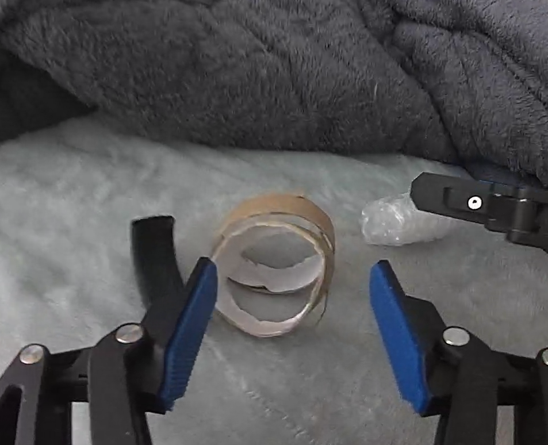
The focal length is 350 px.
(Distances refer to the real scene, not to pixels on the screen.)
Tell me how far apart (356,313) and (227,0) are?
24.5 cm

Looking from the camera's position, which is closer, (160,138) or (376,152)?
(160,138)

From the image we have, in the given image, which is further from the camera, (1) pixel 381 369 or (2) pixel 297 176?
(2) pixel 297 176

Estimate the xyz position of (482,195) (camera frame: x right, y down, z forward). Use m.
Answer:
(0.088, -0.009, 0.131)

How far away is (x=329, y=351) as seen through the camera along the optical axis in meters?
0.147

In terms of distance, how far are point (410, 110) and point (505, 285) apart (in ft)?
0.529

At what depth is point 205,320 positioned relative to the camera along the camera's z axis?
0.343ft

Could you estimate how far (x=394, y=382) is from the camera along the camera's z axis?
0.140 meters

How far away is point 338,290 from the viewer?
176 millimetres

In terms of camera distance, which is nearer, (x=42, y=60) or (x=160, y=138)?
(x=42, y=60)

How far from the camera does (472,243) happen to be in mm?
234

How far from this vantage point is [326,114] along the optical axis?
245 millimetres

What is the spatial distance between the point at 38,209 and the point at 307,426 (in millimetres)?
163

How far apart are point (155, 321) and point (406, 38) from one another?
34.7 centimetres

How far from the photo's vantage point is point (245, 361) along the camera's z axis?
0.136m

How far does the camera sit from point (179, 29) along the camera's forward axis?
18.6 cm

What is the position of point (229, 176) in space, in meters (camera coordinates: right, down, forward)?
(-0.029, -0.029, 0.225)

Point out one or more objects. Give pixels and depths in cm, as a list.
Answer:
- tape cores (276, 262): 18.1 cm
